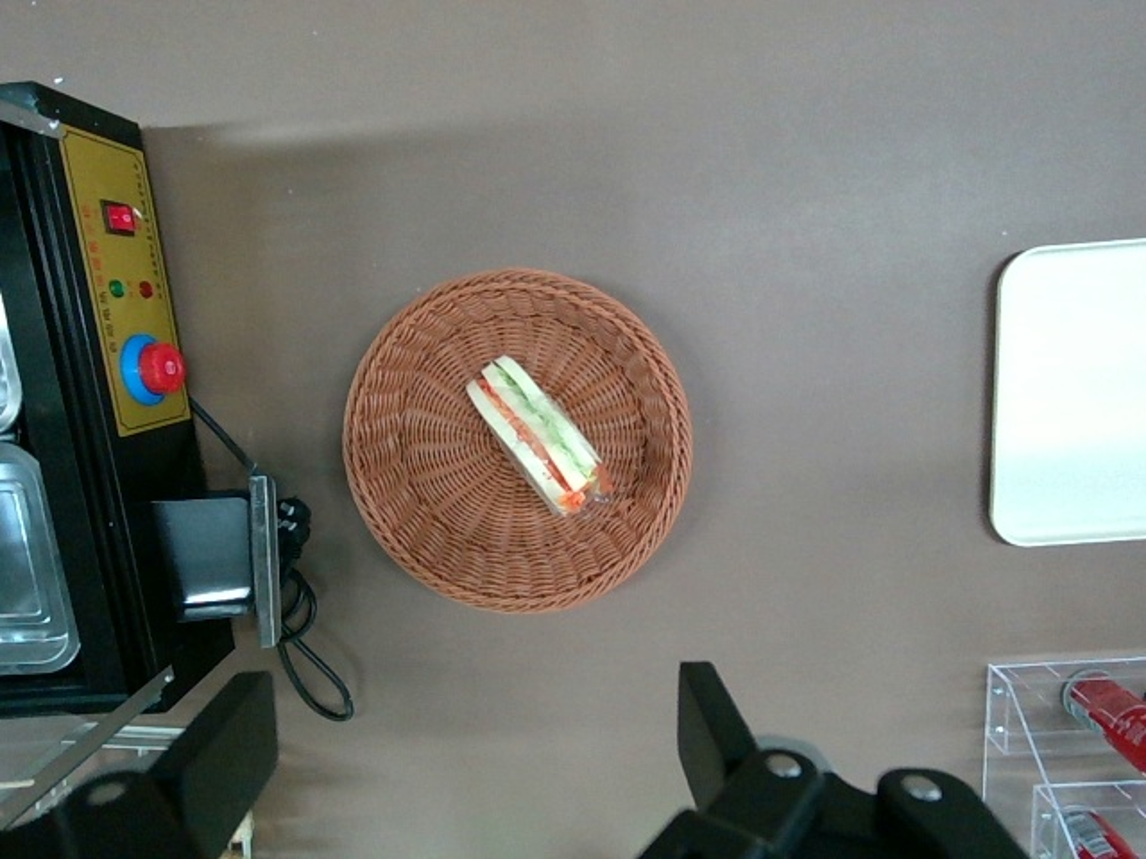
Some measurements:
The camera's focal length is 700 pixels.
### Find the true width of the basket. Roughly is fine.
12 inches

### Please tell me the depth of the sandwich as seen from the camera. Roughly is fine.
21 inches

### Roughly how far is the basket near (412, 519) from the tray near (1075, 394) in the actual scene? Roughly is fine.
23 inches

